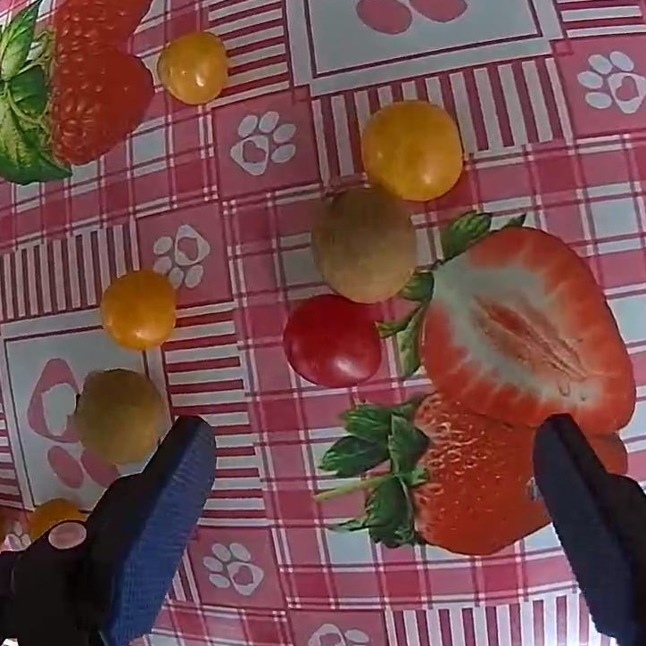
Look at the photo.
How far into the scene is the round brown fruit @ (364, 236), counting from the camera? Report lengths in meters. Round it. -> approximately 0.12m
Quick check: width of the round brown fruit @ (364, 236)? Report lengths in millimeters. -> approximately 24mm
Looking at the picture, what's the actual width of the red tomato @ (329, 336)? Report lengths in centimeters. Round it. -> approximately 2cm
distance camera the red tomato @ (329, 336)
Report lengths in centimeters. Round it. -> approximately 13cm
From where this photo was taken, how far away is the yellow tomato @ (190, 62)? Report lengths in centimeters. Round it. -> approximately 14cm
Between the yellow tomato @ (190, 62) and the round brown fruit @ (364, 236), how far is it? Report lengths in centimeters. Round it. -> approximately 7cm
